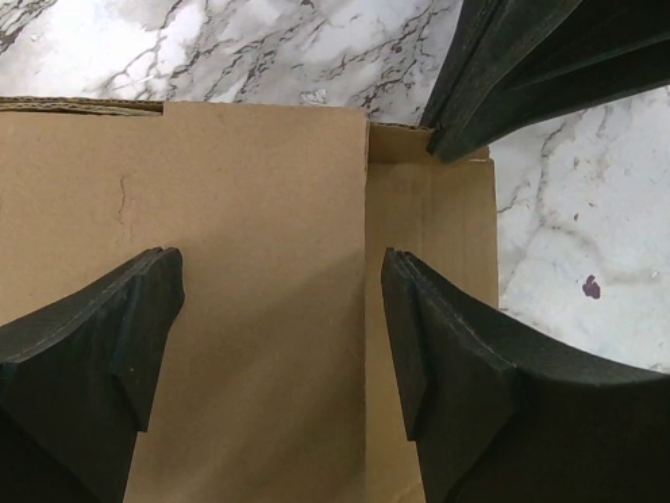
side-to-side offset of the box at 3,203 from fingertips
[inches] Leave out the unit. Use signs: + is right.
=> -3.1
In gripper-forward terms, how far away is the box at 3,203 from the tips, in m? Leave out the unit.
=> 0.014
